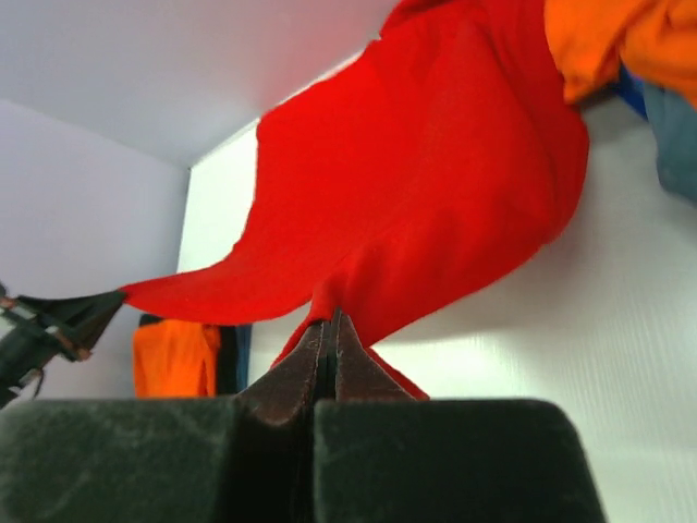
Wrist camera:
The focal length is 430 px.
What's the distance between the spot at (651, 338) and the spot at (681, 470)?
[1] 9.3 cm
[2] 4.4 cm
1
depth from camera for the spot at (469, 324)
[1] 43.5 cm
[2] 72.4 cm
1
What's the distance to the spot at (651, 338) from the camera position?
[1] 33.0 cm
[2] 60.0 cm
1
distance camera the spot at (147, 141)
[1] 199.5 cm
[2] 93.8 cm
2
